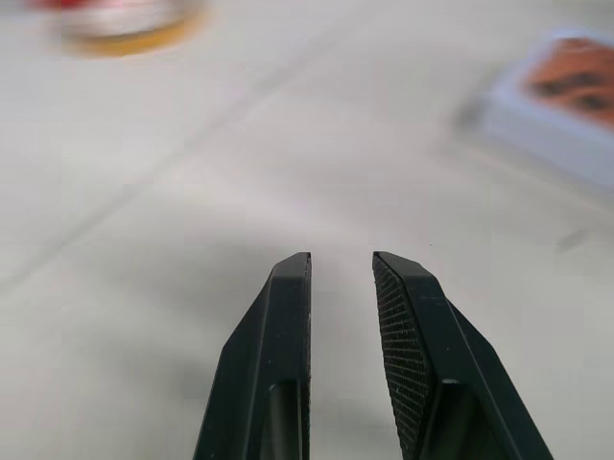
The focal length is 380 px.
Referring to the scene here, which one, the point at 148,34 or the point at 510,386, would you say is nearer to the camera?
the point at 510,386

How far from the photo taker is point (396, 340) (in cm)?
7.6

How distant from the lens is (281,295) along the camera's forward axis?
0.072 metres

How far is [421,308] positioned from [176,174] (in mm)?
174

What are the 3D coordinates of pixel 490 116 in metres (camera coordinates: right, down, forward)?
(0.107, -0.068, 0.219)

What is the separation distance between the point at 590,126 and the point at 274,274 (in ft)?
0.703

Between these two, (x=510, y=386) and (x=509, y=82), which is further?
(x=509, y=82)

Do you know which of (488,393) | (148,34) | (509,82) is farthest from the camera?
(148,34)

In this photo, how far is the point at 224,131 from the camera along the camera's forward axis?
0.228m

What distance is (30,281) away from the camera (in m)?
0.173

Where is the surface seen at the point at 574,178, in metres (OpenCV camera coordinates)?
(0.135, -0.027, 0.189)

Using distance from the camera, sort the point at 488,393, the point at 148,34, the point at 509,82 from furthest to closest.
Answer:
the point at 148,34 → the point at 509,82 → the point at 488,393

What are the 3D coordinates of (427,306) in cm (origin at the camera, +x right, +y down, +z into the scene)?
(2.2, 1.4, 6.9)

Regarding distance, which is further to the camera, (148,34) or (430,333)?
(148,34)

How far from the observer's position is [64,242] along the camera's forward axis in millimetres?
185

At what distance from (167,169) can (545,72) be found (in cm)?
23.9

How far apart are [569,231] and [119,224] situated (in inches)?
8.43

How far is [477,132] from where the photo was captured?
0.212m

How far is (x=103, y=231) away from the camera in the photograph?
187mm

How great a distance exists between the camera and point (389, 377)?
0.267 ft

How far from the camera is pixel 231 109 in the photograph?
0.790 ft

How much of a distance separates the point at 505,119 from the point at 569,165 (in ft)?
0.142
